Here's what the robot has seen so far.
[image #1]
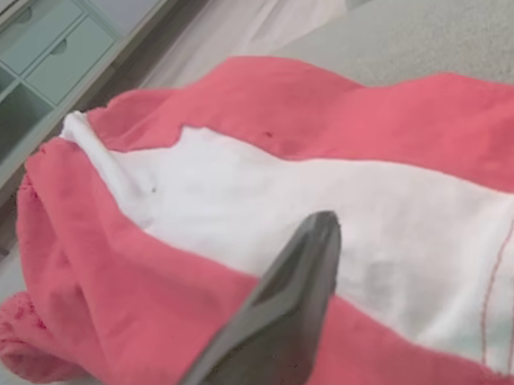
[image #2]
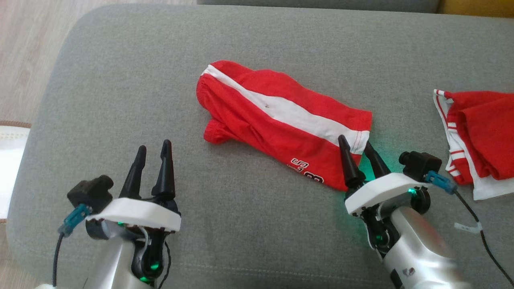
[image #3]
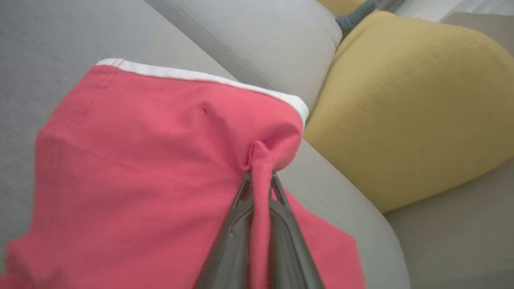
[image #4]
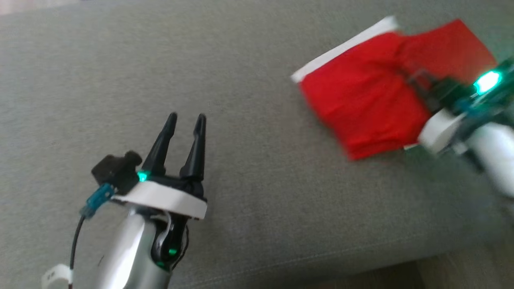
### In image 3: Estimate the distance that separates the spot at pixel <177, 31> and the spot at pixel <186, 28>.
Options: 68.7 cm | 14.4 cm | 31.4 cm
14.4 cm

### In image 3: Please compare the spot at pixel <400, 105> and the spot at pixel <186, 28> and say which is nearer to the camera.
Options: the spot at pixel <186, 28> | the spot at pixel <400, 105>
the spot at pixel <400, 105>

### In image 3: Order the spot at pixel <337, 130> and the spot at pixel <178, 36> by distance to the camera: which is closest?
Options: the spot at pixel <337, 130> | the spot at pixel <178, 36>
the spot at pixel <178, 36>

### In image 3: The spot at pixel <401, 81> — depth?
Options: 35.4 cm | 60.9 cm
35.4 cm

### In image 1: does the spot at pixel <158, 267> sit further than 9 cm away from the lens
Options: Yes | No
Yes

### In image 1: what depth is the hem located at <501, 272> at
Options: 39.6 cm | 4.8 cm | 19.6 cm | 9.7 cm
9.7 cm

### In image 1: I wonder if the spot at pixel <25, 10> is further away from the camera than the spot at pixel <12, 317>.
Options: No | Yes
Yes

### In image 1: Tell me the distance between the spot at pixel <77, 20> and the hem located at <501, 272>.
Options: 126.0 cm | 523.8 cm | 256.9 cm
256.9 cm

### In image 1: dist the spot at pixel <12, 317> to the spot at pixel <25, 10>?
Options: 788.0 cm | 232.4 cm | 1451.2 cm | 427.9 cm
232.4 cm

